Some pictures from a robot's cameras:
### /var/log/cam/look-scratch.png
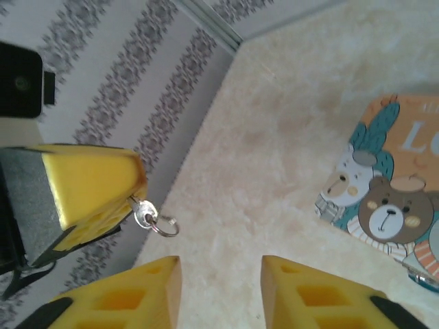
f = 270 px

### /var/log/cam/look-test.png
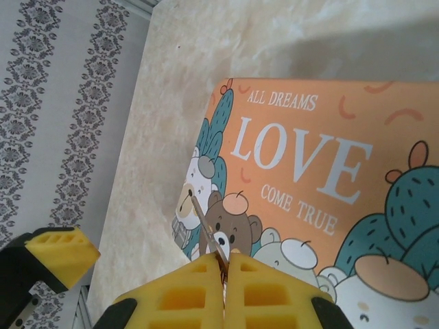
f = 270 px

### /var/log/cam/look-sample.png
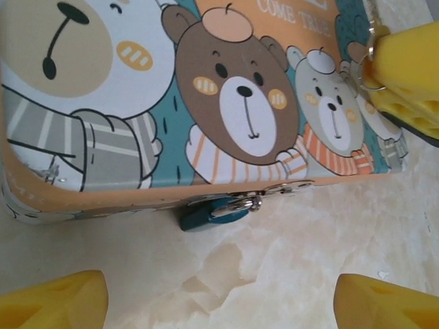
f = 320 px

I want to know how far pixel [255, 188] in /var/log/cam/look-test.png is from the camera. 14.9 cm
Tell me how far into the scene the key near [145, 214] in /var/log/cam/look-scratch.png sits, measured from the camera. 12.9 cm
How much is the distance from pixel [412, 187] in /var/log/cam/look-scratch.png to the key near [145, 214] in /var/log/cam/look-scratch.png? 18.9 cm
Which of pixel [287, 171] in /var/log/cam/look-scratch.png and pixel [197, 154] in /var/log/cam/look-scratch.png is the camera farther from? Pixel [197, 154] in /var/log/cam/look-scratch.png
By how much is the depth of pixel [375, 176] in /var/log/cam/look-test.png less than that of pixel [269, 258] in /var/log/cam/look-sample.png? 8.4 cm
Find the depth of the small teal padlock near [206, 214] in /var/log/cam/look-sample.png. 13.0 cm
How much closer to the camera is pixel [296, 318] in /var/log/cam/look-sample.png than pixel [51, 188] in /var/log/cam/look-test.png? 43.7 cm
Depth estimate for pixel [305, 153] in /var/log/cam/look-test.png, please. 12.6 cm
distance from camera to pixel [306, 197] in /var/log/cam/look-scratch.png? 35.1 cm
